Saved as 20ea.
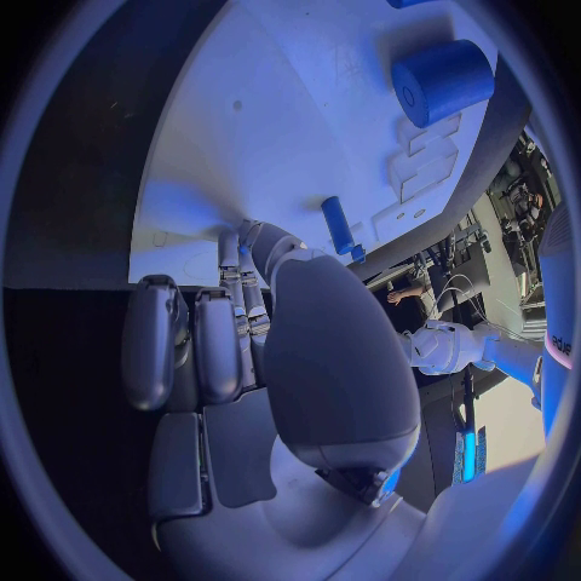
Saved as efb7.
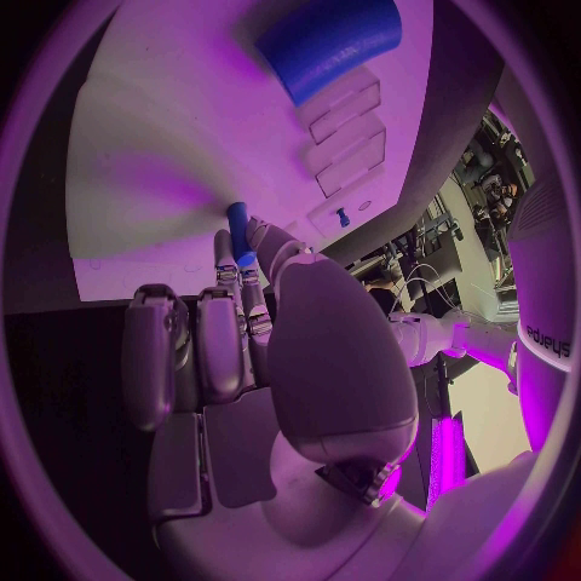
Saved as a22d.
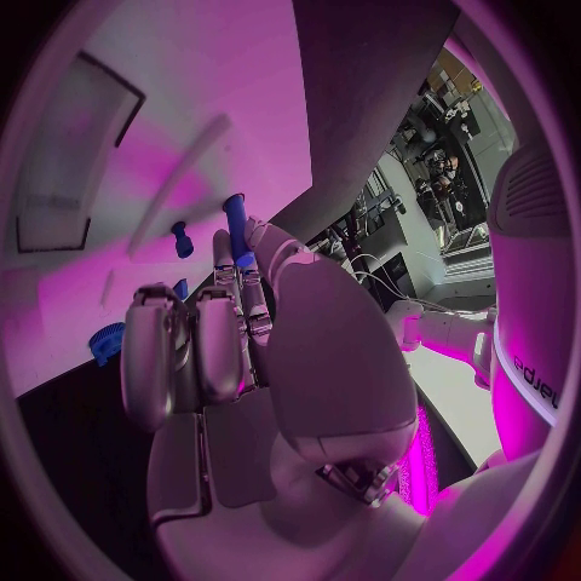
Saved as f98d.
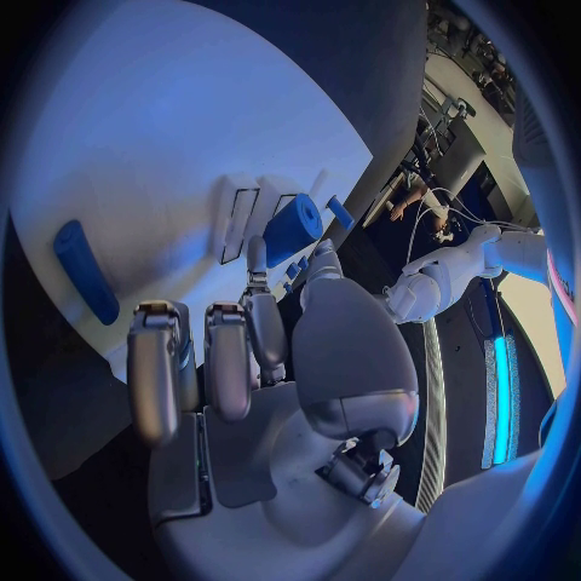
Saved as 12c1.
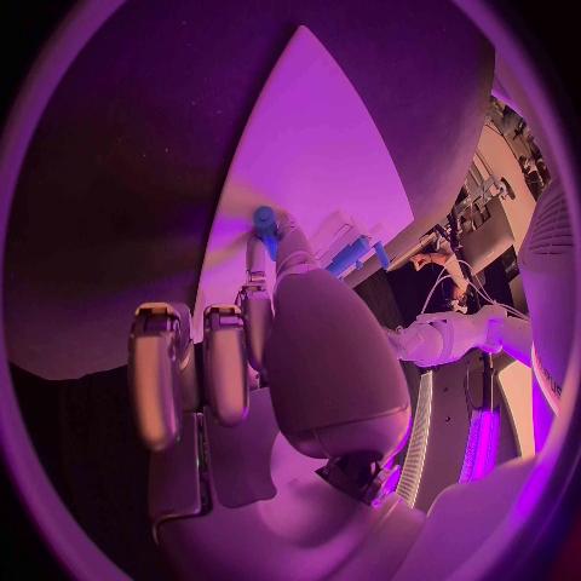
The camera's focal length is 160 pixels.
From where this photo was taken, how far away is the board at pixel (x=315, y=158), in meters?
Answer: 0.090m.
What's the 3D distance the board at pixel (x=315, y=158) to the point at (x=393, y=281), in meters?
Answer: 2.810m.
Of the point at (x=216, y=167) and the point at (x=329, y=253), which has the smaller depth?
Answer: The point at (x=216, y=167).
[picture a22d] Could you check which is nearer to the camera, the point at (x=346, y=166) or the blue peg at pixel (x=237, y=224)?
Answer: The blue peg at pixel (x=237, y=224).
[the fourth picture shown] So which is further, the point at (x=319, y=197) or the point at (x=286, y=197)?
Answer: The point at (x=319, y=197).
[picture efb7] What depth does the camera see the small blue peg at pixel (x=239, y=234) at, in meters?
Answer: 0.126m.
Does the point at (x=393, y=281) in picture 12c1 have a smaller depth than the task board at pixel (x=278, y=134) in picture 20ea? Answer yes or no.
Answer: No.
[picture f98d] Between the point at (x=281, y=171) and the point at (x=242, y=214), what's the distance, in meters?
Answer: 0.046m.
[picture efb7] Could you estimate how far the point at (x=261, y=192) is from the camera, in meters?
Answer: 0.143m.
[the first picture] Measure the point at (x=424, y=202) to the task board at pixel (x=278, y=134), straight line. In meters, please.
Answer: 0.242m.
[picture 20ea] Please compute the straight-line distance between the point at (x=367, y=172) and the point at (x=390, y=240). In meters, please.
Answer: 0.227m.
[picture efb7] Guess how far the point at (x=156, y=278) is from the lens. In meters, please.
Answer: 0.173m.
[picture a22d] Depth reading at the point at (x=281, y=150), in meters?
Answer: 0.125m.
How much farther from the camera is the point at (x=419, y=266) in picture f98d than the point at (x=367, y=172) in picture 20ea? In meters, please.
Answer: 0.160m.
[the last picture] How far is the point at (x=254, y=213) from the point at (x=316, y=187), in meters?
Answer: 0.049m.
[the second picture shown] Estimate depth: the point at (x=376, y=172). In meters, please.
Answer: 0.167m.
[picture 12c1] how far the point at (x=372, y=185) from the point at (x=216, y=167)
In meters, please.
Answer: 0.141m.
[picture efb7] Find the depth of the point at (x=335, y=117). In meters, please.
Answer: 0.084m.
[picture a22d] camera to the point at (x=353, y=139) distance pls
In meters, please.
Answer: 0.173m.
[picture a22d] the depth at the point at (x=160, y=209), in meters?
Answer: 0.085m.
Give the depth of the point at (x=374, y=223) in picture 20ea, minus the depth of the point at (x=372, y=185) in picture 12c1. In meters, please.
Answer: 0.073m.
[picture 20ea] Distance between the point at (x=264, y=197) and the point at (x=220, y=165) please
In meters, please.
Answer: 0.045m.
